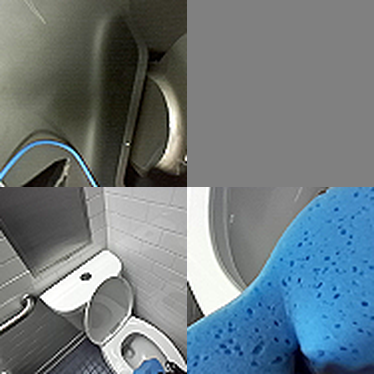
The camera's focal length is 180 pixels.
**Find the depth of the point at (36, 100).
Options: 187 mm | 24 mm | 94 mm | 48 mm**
187 mm

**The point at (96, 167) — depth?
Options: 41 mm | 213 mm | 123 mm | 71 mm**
213 mm

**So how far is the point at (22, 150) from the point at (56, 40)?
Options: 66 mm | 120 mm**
120 mm

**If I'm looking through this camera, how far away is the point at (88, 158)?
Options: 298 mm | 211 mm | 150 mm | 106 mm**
211 mm

